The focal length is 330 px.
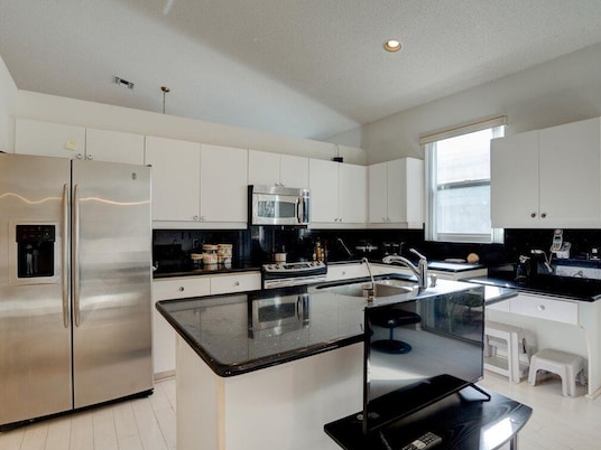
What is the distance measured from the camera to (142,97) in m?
3.82

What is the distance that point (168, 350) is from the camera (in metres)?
2.81

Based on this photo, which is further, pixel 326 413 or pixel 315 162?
pixel 315 162

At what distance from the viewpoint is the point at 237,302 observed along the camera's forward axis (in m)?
1.63

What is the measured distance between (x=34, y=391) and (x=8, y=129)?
188 centimetres

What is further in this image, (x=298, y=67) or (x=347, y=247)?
(x=347, y=247)

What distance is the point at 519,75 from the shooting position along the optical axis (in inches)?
125

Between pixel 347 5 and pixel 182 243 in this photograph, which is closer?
pixel 347 5

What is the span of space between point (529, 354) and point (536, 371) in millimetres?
329

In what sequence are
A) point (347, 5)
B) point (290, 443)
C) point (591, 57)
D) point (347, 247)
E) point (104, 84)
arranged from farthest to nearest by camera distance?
point (347, 247), point (104, 84), point (591, 57), point (347, 5), point (290, 443)

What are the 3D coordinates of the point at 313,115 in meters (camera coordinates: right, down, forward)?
(0.17, -1.46, 4.46)

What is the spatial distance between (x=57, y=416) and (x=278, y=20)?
3218mm

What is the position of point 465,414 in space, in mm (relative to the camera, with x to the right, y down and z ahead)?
(605, 696, 1205)

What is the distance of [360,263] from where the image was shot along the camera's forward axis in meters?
4.13

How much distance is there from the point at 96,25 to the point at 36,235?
1704 millimetres

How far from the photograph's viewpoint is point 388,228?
4.54m

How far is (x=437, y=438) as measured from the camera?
3.41ft

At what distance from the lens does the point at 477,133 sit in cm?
357

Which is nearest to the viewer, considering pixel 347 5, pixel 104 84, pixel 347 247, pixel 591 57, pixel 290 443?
pixel 290 443

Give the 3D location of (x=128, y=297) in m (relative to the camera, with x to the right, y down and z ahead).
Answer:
(-1.26, 0.53, 2.42)

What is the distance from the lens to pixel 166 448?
1941 mm

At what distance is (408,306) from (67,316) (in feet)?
7.40

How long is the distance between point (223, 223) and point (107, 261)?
1.29 m
